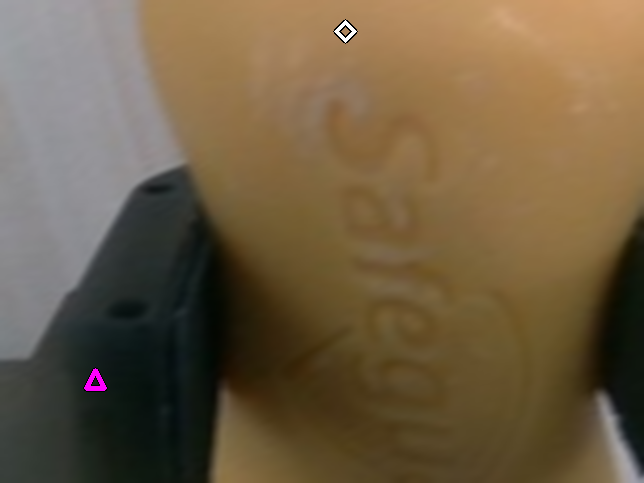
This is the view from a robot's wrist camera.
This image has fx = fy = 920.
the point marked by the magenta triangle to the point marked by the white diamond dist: 3.2 cm.
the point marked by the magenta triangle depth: 7.0 cm.
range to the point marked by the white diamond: 6.7 cm.
